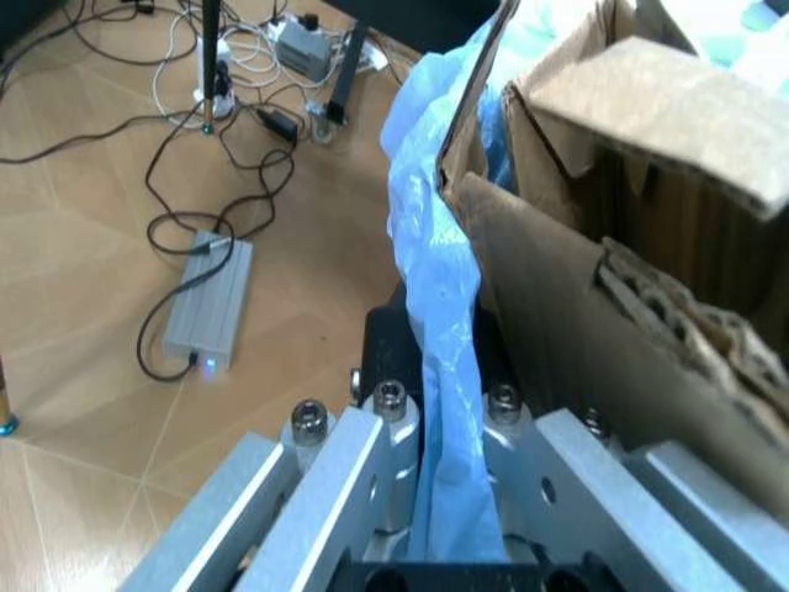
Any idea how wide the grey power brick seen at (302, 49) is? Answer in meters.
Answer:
0.19 m
